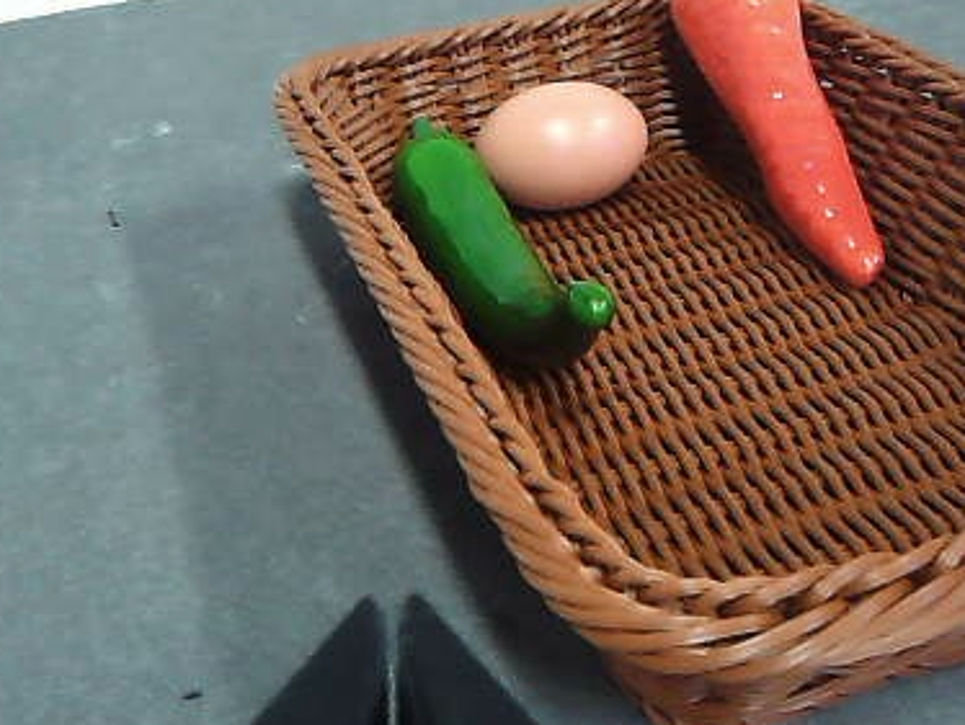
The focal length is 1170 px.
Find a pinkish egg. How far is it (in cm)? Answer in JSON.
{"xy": [561, 143], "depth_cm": 39.0}
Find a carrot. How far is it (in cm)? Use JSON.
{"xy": [780, 89], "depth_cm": 37.9}
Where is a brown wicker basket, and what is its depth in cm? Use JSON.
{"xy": [891, 504], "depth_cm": 28.3}
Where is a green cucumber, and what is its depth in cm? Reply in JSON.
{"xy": [491, 243], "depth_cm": 35.0}
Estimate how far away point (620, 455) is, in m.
0.306
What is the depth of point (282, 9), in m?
0.670
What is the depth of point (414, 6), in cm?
65.4
